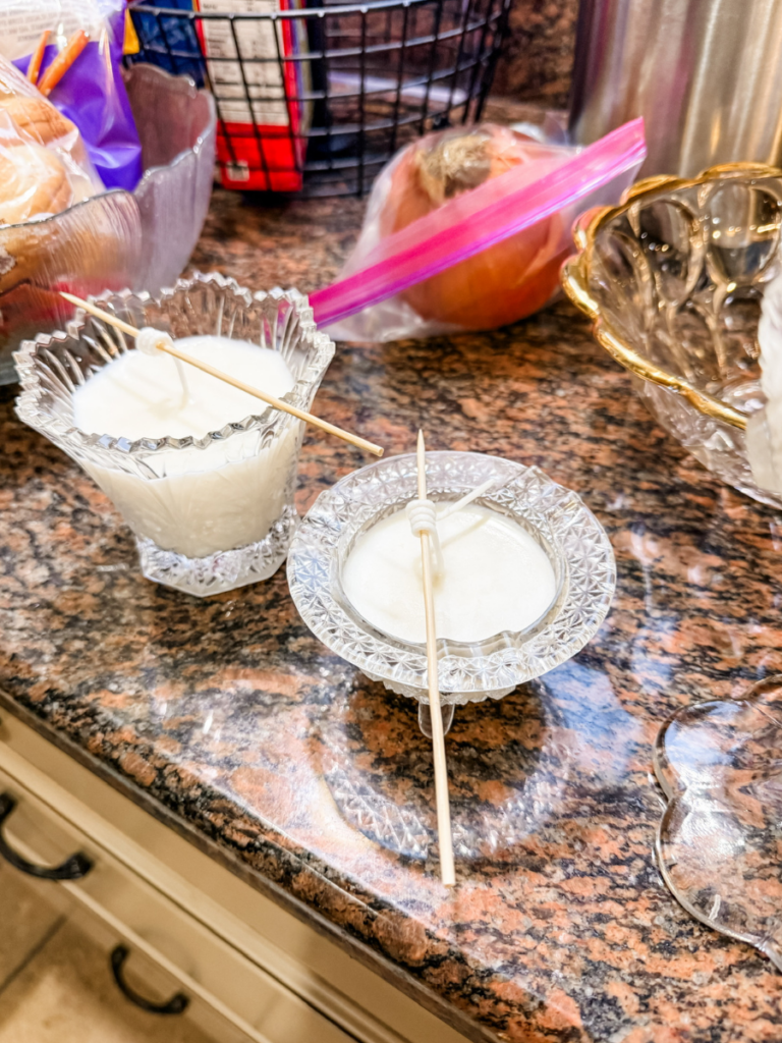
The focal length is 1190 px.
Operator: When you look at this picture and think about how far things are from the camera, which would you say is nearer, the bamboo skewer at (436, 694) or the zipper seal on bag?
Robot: I'd say the bamboo skewer.
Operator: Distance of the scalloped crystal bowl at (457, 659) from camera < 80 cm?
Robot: Yep
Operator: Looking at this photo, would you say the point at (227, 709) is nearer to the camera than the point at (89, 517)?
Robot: Yep
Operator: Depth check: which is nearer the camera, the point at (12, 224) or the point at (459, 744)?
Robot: It's the point at (459, 744).
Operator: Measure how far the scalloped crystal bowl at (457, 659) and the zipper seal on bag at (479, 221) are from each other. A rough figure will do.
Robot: My estimate is 26 cm.
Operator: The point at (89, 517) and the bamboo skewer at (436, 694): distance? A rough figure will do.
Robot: Just about 22 cm.
